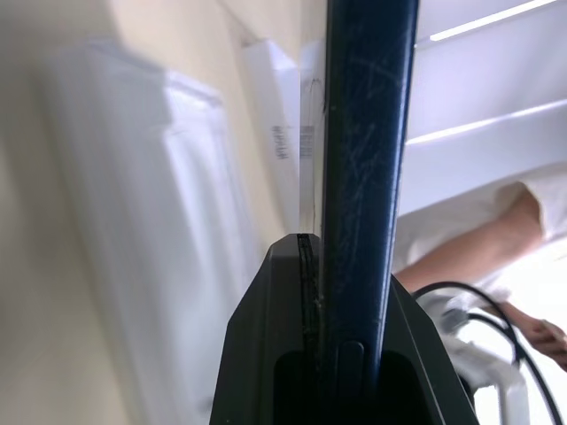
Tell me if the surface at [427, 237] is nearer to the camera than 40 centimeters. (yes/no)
No
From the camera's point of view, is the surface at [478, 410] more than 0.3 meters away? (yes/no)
No
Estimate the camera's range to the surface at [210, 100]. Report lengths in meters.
0.233 meters
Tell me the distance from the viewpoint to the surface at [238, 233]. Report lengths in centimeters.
22.6 centimeters
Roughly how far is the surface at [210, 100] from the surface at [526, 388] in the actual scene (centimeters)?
23.3 centimeters
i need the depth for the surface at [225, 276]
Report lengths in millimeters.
200 millimeters
